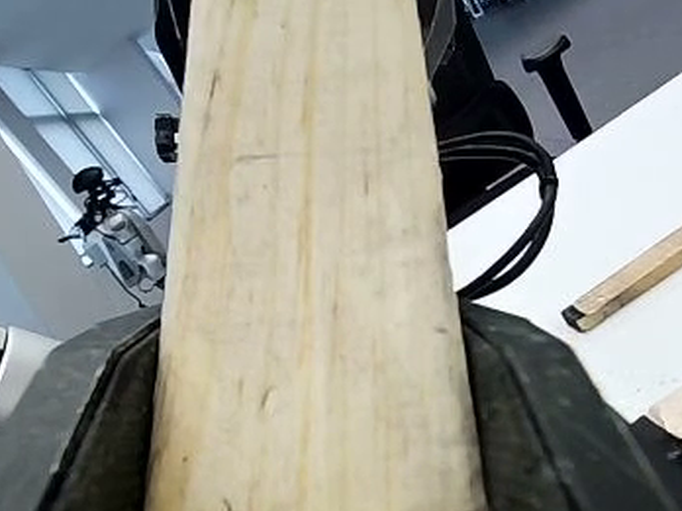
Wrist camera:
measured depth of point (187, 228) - 0.088 meters.
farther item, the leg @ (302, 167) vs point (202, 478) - The leg @ (302, 167).
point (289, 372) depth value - 0.075 meters.
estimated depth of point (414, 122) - 0.095 meters.
